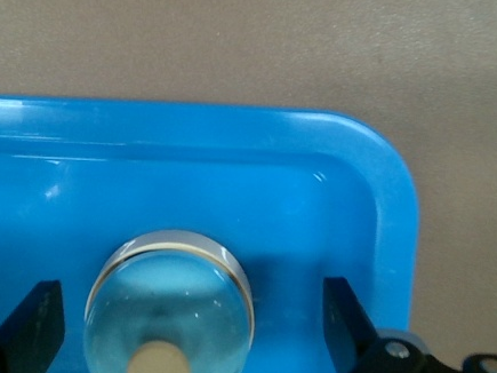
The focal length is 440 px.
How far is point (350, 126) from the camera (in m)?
0.140
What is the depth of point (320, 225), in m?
0.174
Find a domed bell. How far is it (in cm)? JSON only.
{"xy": [168, 318], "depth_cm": 14.0}
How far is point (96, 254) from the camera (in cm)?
17.6
